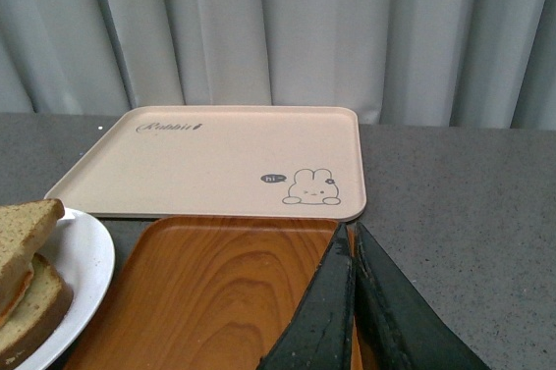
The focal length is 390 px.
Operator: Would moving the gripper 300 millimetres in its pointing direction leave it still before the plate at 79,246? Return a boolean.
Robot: false
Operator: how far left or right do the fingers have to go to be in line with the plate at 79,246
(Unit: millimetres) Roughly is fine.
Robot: 230 millimetres left
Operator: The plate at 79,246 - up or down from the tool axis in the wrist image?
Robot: down
